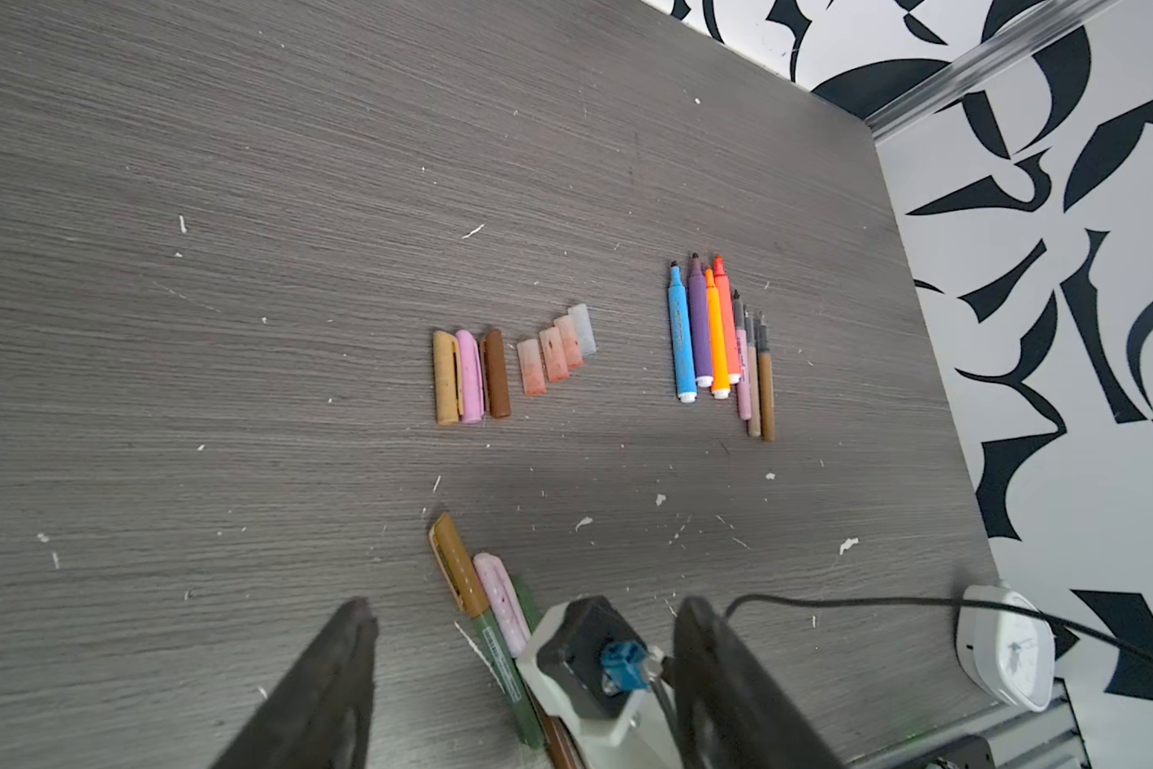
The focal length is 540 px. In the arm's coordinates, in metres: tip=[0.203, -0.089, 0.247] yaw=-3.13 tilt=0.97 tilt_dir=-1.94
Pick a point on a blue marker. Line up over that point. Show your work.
Blue marker: pixel (676, 288)
Where the gripper would land: (298, 593)
Error right in the image: about 0.288 m
Error up in the image: about 0.227 m
Image right, in the arm's axes = (cos(yaw), sin(yaw)) = (cos(-3.13), sin(-3.13)) = (-1.000, -0.012)
Image up, in the arm's axes = (-sin(yaw), cos(yaw)) = (0.012, -1.000)
Move = error right * image right + error up * image up = 0.288 * (-1.000, -0.012) + 0.227 * (0.012, -1.000) = (-0.285, -0.230) m
Goal = tip + move = (0.203, -0.089) + (-0.285, -0.230) = (-0.082, -0.319) m
Length of the move = sqrt((-0.285)^2 + (-0.230)^2) = 0.366 m
Lined up before the move (within 0.02 m)? 0.366 >= 0.02, so no
